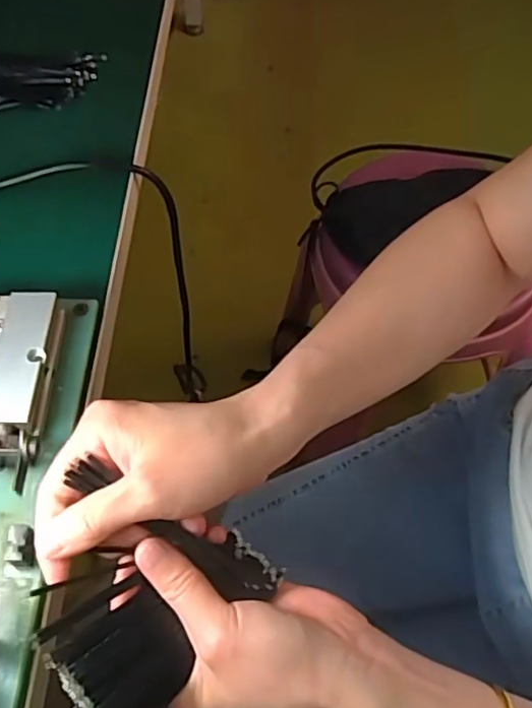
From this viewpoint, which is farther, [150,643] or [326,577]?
[326,577]

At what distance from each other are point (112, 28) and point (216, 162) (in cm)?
80.9

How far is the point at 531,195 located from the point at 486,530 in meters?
0.238

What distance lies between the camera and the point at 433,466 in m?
0.509

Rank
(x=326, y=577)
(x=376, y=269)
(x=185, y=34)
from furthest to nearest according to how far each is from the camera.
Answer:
(x=185, y=34) > (x=326, y=577) > (x=376, y=269)

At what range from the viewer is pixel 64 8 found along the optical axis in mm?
625

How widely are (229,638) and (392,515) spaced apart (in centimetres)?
28.7

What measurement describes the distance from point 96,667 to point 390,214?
2.013 ft

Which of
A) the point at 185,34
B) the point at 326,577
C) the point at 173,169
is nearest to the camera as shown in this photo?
the point at 326,577

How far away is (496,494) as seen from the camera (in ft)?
1.422

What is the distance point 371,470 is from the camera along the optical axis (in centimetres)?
51.2

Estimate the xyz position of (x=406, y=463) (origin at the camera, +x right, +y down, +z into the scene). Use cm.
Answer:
(11.7, 9.4, 51.3)

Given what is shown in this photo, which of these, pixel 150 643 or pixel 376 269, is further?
pixel 376 269

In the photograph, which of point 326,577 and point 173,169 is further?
point 173,169

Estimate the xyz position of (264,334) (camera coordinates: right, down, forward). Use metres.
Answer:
(-0.005, -0.036, 1.271)

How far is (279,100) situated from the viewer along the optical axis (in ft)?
6.827

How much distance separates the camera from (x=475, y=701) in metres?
0.257

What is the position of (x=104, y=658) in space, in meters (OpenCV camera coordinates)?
(-0.067, 0.125, 0.241)

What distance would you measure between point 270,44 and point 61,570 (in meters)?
2.026

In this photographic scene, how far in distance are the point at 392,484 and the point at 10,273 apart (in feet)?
1.096

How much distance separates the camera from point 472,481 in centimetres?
47.9

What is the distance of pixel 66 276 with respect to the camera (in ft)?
1.206

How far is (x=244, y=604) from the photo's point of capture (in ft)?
0.838
